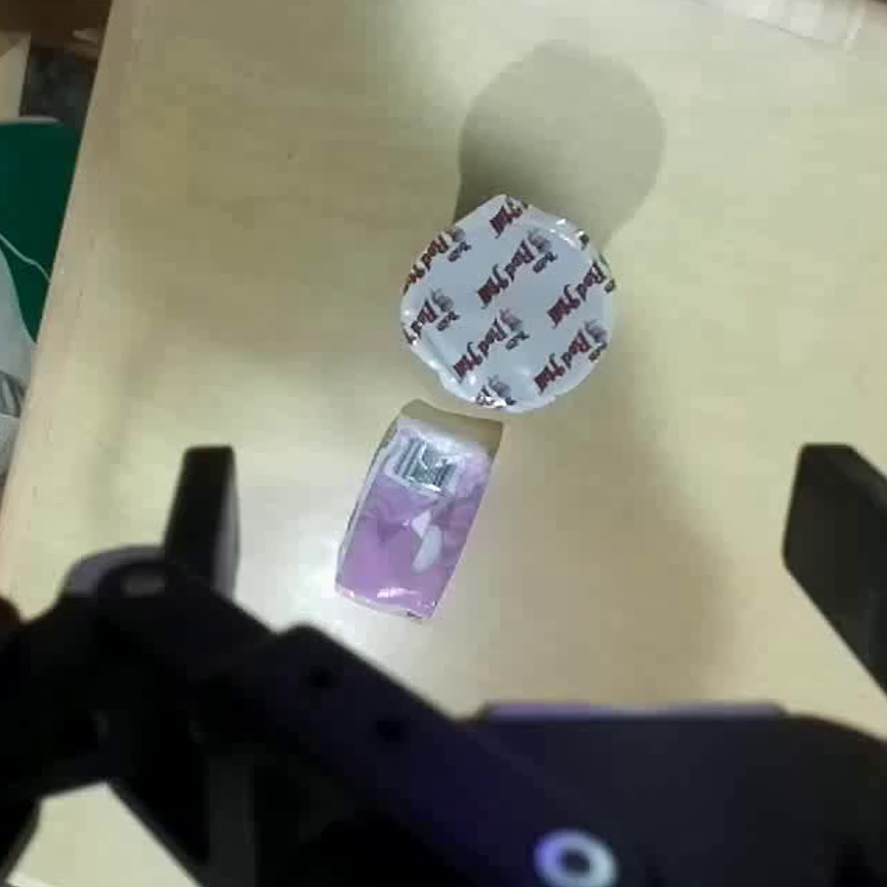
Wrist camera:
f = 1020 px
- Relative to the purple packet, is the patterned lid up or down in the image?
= up
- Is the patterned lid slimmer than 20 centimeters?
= Yep.
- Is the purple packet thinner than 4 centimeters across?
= Nope.
